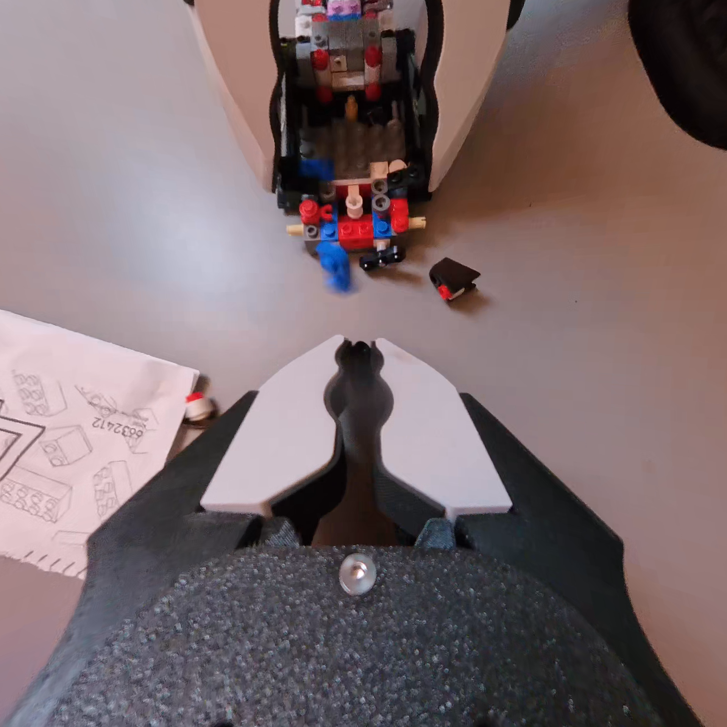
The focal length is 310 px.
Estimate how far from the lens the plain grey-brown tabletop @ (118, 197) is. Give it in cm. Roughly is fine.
The depth is 16 centimetres.
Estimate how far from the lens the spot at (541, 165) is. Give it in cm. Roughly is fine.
The depth is 16 centimetres.
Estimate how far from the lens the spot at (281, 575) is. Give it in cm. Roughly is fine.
The depth is 5 centimetres.
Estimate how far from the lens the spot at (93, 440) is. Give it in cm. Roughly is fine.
The depth is 14 centimetres.
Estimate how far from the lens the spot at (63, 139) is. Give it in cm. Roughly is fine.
The depth is 16 centimetres.
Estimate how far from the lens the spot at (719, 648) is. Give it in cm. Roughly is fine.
The depth is 13 centimetres.
